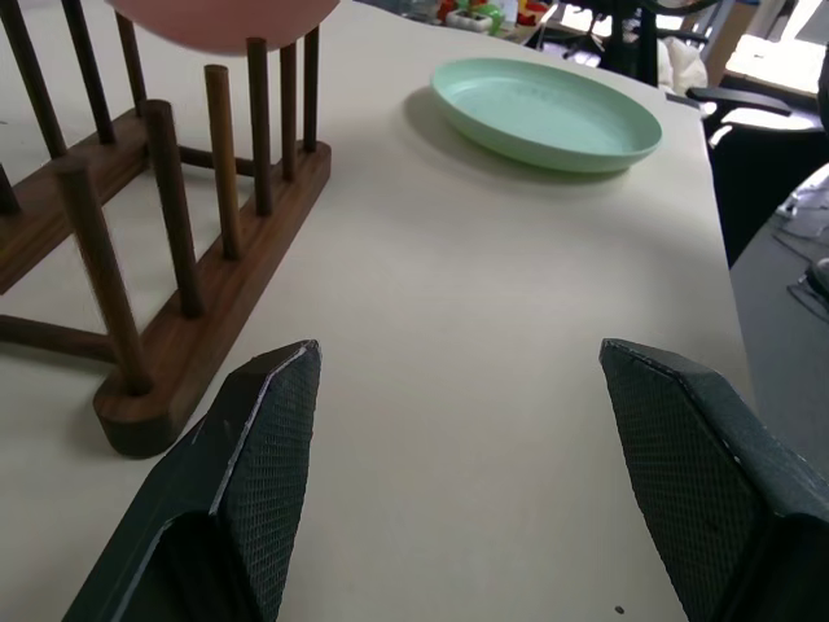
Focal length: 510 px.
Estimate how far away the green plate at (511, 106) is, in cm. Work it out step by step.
Physical size ≈ 19.3 cm
Endpoints: (433, 84), (654, 147)
Size in pixels = √((654 - 433)² + (147 - 84)²) = 230 px
Depth = focal length · physical size / size in pixels = 510 · 19.3 / 230 = 42.8 cm
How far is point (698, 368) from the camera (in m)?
0.080
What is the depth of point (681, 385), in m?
0.075
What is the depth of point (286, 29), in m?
0.236
